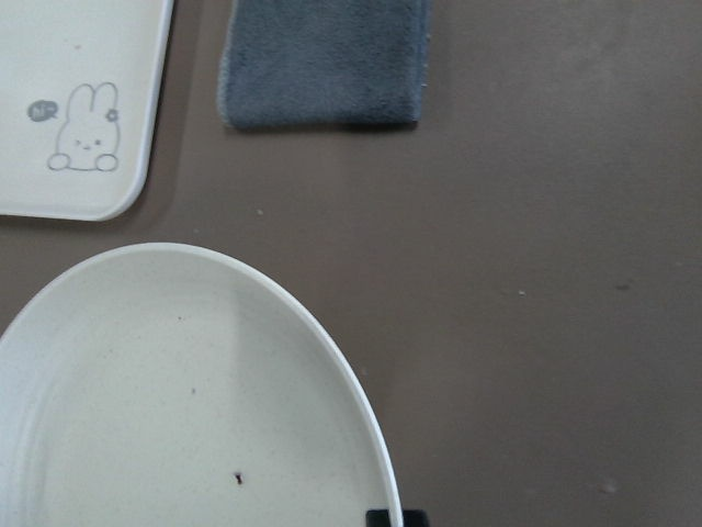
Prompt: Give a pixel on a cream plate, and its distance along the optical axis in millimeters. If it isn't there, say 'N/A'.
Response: (165, 417), 199 millimeters

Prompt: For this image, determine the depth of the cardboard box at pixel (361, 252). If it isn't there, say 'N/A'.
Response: N/A

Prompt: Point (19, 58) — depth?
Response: 381 millimeters

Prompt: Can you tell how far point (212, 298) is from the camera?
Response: 190 millimeters

